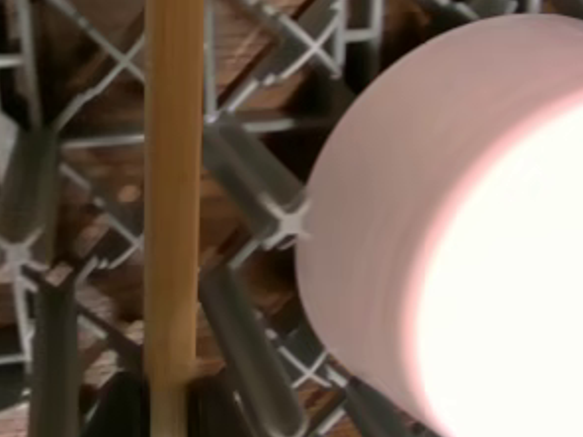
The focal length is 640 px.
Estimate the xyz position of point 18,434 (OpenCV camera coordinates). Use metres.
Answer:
(-0.102, 0.081, 0.230)

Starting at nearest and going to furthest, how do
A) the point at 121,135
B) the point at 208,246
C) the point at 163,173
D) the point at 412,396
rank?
1. the point at 163,173
2. the point at 412,396
3. the point at 121,135
4. the point at 208,246

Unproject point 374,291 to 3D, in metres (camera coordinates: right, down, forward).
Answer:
(0.018, 0.016, 0.154)

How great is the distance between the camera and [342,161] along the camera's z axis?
0.536 ft

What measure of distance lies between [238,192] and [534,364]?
0.07 m

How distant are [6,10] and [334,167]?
0.10 meters

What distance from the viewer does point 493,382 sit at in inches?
6.01

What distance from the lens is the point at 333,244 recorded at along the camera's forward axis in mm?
165

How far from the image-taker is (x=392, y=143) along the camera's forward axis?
0.504ft

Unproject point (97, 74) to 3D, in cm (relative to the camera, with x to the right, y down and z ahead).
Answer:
(-5.5, -4.1, 17.3)

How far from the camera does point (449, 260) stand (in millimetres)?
142

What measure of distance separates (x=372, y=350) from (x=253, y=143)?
0.189 ft

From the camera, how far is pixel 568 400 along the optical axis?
0.16m

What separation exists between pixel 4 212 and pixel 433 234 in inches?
3.44

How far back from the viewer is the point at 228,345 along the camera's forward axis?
177 mm

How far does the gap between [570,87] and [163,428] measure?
10.6cm

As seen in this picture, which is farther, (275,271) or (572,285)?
(275,271)

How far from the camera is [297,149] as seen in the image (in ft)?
0.70

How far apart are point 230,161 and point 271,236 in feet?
0.11

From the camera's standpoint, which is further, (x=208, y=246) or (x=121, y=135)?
(x=208, y=246)

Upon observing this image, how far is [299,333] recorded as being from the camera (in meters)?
0.22

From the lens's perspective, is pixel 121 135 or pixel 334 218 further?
pixel 121 135

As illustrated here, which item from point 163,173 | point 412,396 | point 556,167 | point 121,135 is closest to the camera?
point 163,173
